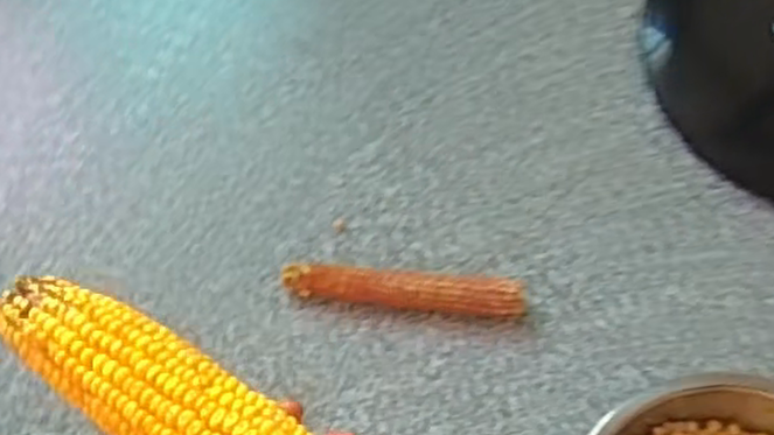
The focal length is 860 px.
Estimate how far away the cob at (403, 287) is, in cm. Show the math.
Edges: (281, 281), (526, 300)
True size ≈ 22.5 cm
Size in the image = √((526 - 281)² + (300 - 281)²) = 246 px
Distance = focal length × true size / size in the image = 860 × 22.5 / 246 = 78.7 cm
